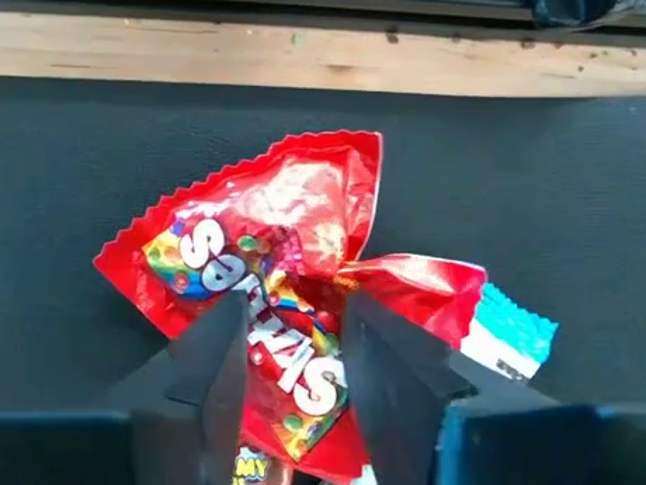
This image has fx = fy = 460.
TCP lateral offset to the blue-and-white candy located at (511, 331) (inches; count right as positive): 2
